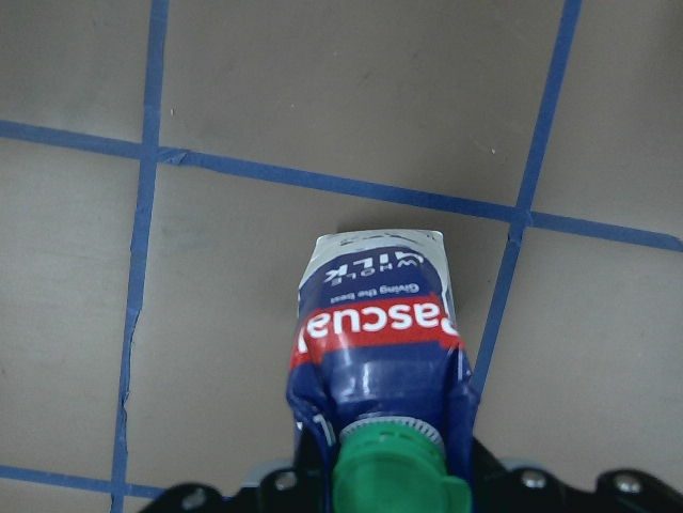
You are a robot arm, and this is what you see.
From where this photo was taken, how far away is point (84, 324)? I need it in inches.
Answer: 12.9 inches or so.
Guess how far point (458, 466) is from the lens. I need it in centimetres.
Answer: Roughly 13.8 centimetres.
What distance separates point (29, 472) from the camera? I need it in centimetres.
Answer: It's roughly 35.2 centimetres from the lens.
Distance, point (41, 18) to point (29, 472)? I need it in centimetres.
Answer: It's about 30.4 centimetres.
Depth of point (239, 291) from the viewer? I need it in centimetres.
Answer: The camera is 32.7 centimetres from point (239, 291).
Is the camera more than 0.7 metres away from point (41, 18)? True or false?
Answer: false
